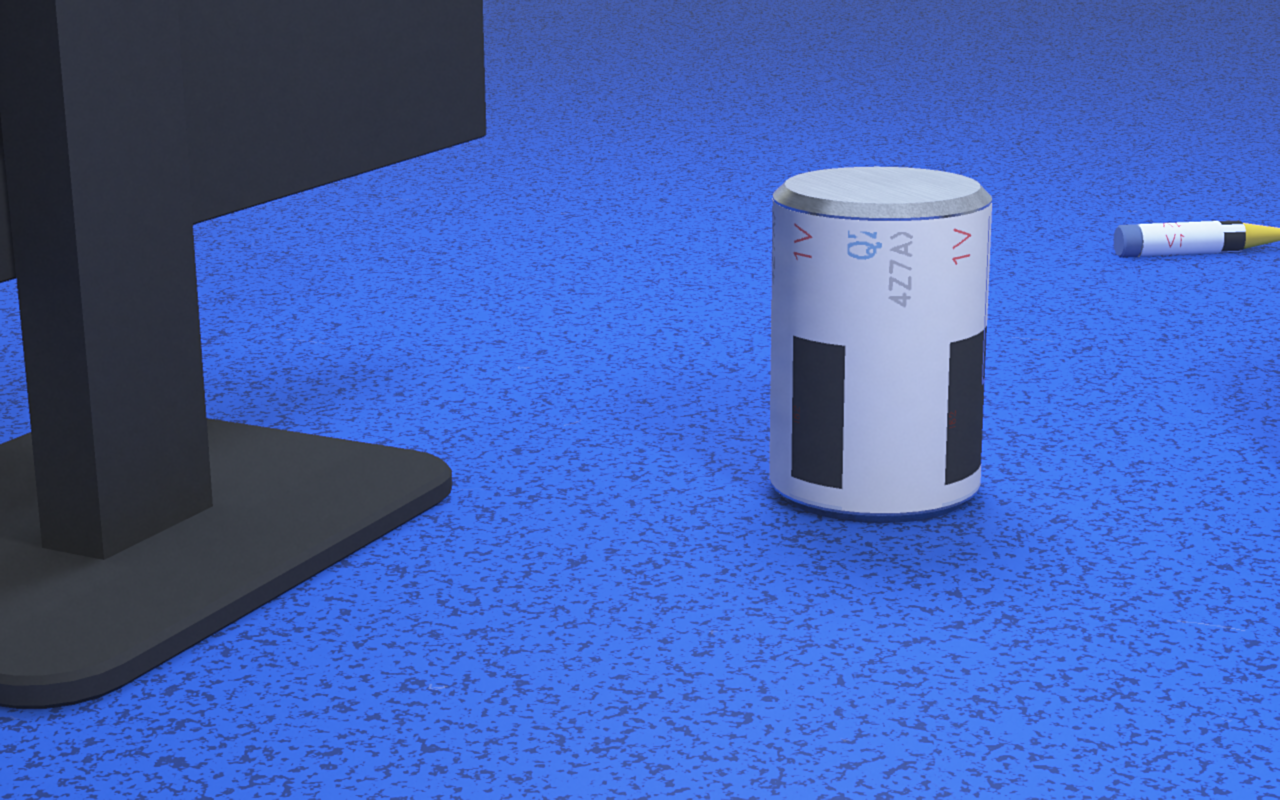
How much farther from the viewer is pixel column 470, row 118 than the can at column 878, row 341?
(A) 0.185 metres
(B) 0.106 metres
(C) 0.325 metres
(A) 0.185 metres

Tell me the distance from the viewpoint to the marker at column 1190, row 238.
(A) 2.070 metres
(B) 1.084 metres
(B) 1.084 metres

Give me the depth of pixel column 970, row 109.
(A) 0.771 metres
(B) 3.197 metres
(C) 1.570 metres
(C) 1.570 metres

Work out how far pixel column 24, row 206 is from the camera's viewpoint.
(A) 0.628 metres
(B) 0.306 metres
(A) 0.628 metres

